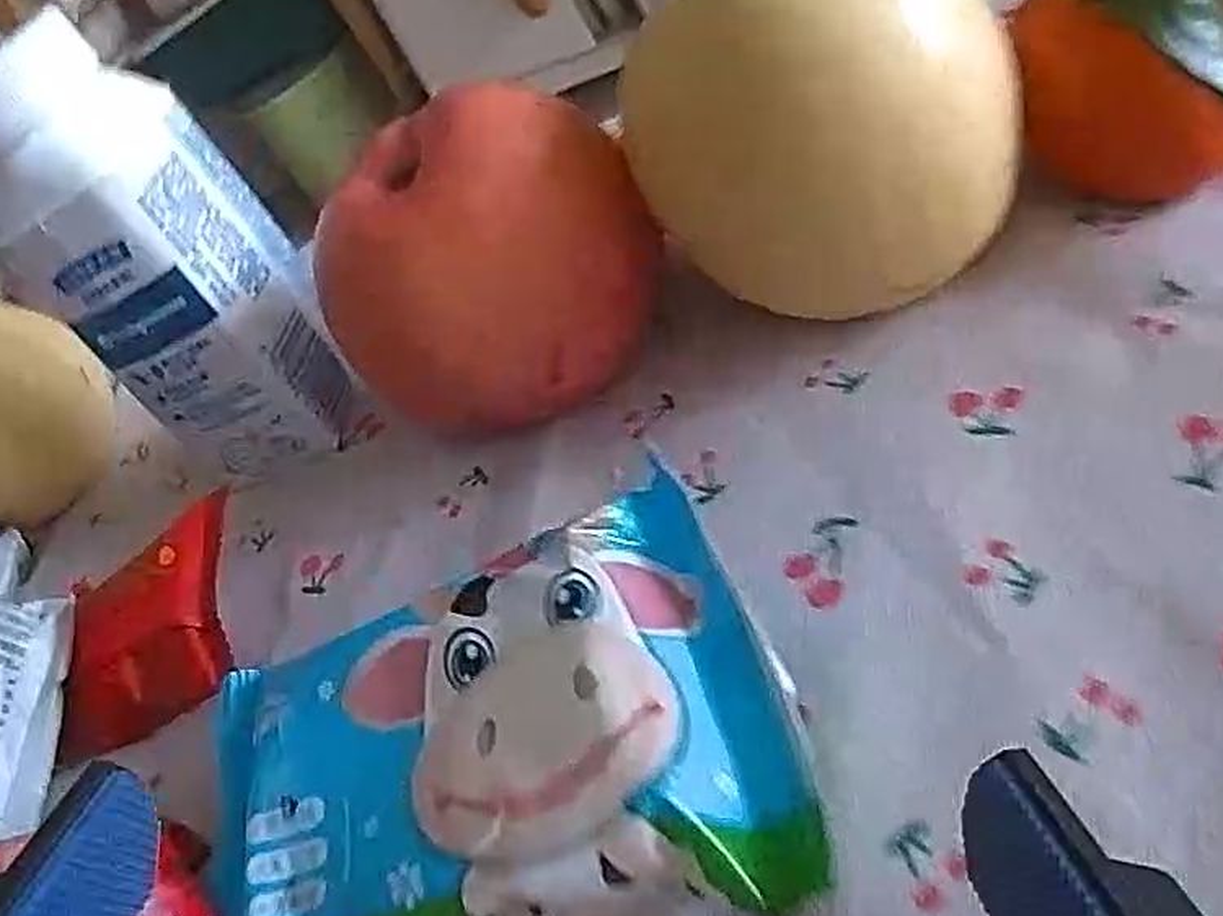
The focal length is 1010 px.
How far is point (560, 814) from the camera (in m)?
0.129
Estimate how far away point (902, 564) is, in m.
0.158
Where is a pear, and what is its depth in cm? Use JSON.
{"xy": [824, 113], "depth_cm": 15.9}
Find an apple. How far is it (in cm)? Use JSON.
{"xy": [481, 259], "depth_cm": 18.8}
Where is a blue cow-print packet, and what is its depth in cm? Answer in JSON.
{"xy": [547, 732], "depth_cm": 13.6}
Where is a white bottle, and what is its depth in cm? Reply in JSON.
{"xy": [172, 259], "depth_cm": 21.9}
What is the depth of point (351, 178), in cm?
20.6
